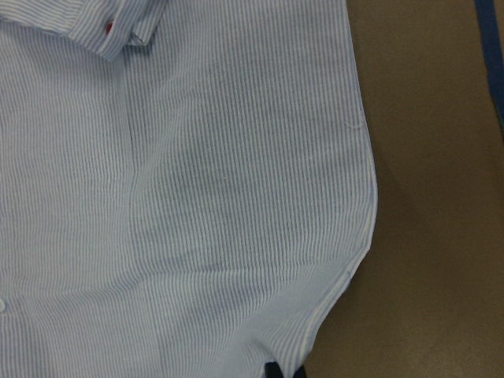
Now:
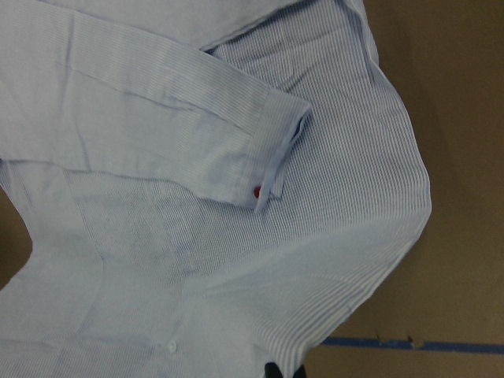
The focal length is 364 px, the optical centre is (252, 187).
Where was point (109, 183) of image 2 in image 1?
out of view
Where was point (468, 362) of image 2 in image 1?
out of view
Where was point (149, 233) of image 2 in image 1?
out of view
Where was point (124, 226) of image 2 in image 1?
out of view
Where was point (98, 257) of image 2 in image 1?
out of view
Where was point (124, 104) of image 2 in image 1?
out of view
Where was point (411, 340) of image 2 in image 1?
out of view
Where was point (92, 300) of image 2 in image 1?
out of view
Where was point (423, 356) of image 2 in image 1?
out of view
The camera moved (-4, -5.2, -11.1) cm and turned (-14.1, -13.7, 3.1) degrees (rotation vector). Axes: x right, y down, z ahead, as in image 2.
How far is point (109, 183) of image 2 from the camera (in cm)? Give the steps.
Same point in image 1: out of view, so can't triangulate
Estimated depth: about 37.6 cm
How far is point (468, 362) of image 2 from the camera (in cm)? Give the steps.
Same point in image 1: out of view, so can't triangulate
Estimated depth: about 33.1 cm
